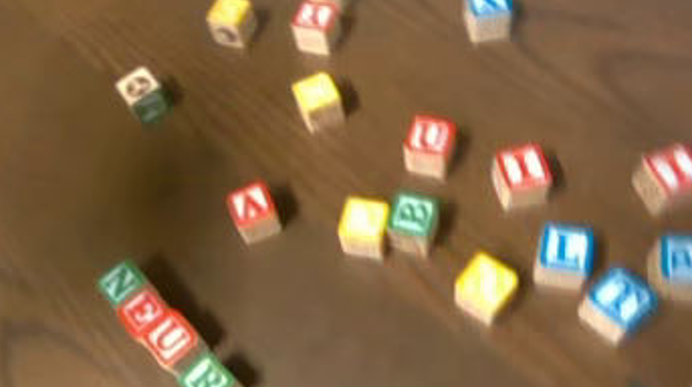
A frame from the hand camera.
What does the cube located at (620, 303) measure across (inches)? 1.5 in
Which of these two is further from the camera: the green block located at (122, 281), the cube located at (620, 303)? The green block
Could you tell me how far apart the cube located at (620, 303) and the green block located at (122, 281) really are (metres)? 0.328 m
